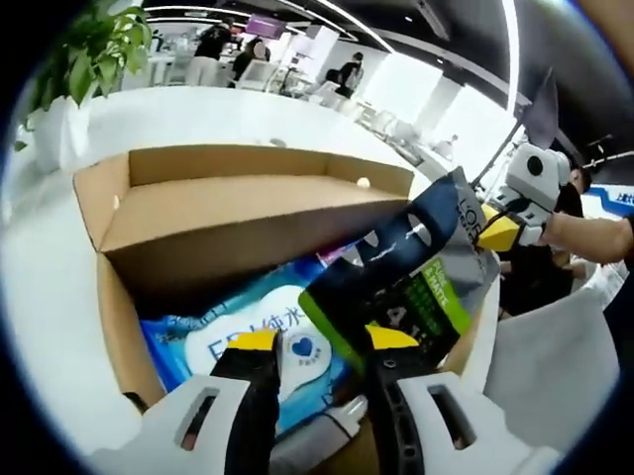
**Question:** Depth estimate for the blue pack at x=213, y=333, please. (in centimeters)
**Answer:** It's about 11.1 cm away.

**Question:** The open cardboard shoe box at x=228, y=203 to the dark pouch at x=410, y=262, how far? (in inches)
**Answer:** About 5.0 in apart.

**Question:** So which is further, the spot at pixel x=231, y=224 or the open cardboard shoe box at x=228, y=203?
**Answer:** The open cardboard shoe box at x=228, y=203, I'd say.

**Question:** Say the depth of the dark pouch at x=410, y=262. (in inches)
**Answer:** Approximately 5.1 in.

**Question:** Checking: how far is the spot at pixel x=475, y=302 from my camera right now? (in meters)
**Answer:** 0.136 m from the camera.

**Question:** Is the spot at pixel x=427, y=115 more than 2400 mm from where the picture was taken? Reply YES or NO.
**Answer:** YES.

